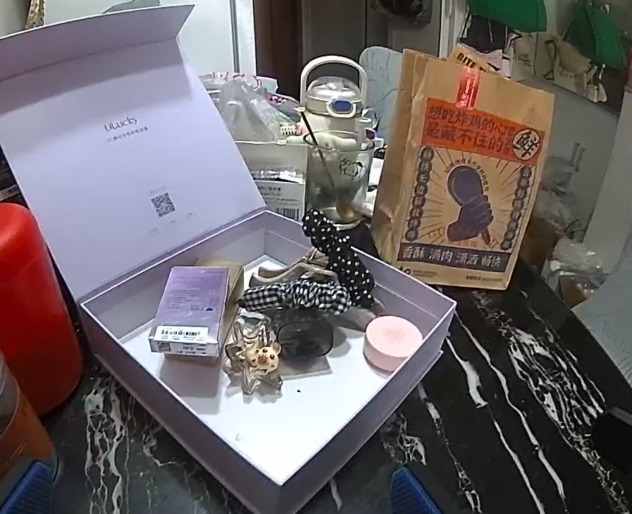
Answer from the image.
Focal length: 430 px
From the dark clip seen at (307, 337) to the lavender box seen at (289, 426) it is 7.0 centimeters.
Looking through the camera, the pink round compact seen at (392, 340) is about 35.2 centimeters away.
Measured from the camera, the spot at (532, 122) is 37.3 centimeters away.
Relative to the camera, the spot at (336, 132) sits at a depth of 56.3 centimeters.
The red canister seen at (0, 299) and the lavender box seen at (289, 426) differ in depth, and the closer of them is the red canister.
The photo places the spot at (147, 326) at a depth of 36.8 centimeters.
The camera depth at the purple carton seen at (189, 312) is 30.9 centimeters.
